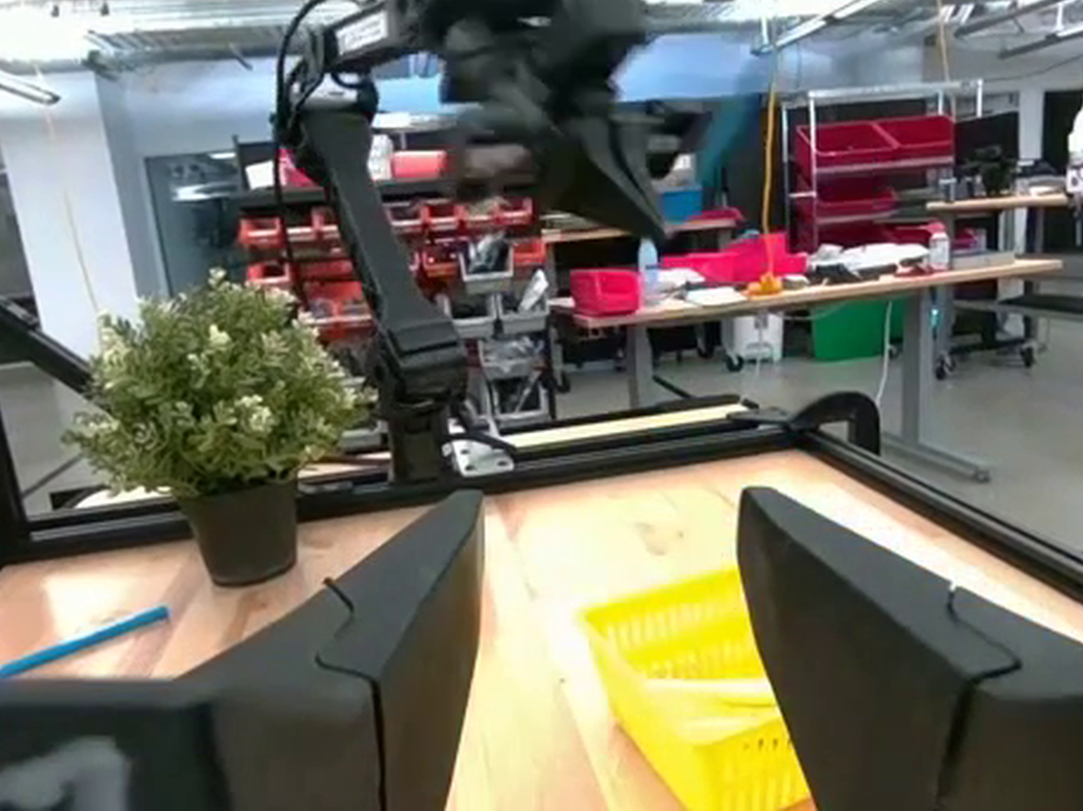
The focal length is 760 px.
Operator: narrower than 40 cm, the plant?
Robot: yes
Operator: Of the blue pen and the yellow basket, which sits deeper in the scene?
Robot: blue pen
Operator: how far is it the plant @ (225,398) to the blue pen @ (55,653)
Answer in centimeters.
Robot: 19.3
